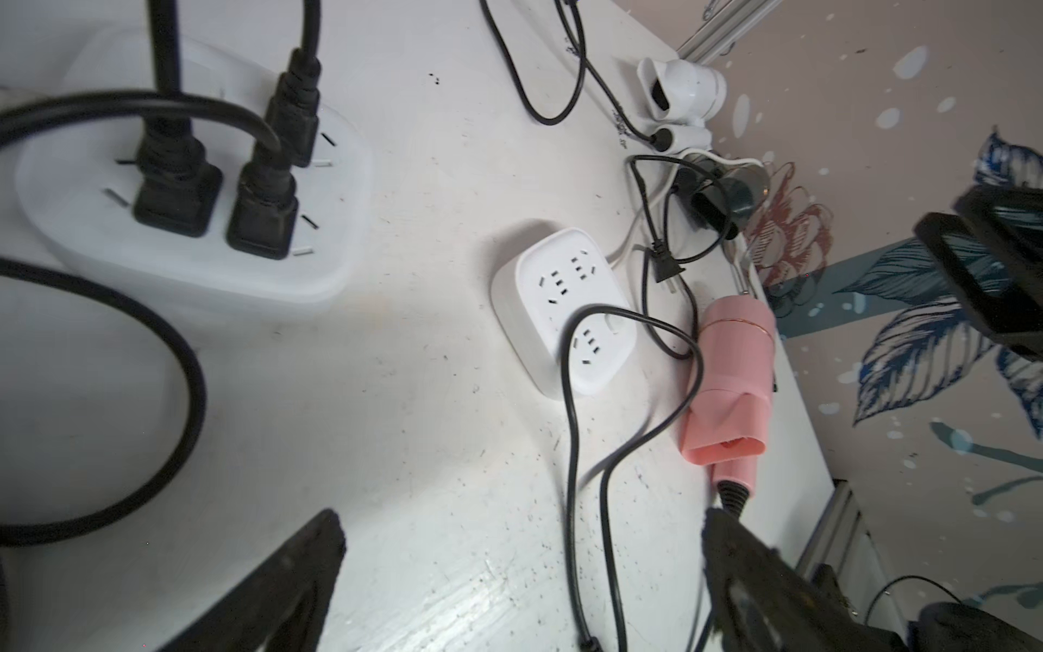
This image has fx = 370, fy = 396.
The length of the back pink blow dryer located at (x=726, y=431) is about 158 mm.
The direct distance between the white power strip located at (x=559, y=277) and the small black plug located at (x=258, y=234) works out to 160 mm.
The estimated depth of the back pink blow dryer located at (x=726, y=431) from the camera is 287 mm.
